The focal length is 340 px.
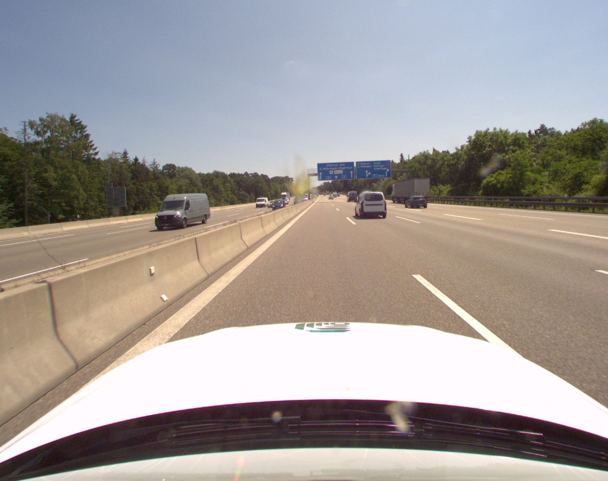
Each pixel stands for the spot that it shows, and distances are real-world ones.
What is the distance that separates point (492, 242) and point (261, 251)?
6.97 metres

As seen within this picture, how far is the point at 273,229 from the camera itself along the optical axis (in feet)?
50.3

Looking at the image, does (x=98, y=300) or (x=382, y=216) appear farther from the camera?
(x=382, y=216)

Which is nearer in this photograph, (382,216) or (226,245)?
(226,245)

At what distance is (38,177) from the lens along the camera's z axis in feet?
212

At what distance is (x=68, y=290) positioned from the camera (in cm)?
345

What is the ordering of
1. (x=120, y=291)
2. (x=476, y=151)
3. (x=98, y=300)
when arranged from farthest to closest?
(x=476, y=151) > (x=120, y=291) > (x=98, y=300)

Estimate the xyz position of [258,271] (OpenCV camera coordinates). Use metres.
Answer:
(-0.90, 0.60, 7.09)

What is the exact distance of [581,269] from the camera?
255 inches

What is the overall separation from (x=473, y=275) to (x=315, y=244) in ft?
17.4

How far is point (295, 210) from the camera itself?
2949 cm

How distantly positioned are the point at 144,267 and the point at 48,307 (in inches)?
65.0

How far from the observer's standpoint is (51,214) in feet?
215

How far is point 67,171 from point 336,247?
6631cm

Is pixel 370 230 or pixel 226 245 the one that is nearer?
pixel 226 245

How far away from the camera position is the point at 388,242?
10.8 meters

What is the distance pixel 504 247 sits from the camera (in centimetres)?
930

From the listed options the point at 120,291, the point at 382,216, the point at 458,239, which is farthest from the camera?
the point at 382,216

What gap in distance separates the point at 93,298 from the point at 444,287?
16.0ft

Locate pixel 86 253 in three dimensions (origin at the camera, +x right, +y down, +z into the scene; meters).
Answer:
(-8.70, 0.43, 14.14)

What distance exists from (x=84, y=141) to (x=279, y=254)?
221 ft

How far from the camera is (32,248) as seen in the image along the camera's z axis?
18.4 meters

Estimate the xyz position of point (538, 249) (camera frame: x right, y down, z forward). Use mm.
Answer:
(6167, 229, 8699)
